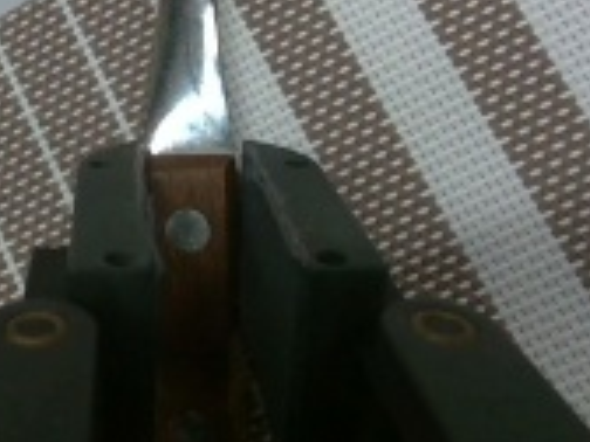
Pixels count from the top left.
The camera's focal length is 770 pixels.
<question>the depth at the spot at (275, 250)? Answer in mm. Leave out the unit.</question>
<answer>79</answer>
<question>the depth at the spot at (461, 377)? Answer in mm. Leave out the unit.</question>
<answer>67</answer>
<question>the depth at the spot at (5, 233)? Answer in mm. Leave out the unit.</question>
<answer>112</answer>
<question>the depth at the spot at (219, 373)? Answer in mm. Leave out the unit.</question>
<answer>88</answer>
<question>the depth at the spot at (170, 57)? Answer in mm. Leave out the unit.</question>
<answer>95</answer>
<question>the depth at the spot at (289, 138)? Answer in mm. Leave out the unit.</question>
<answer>109</answer>
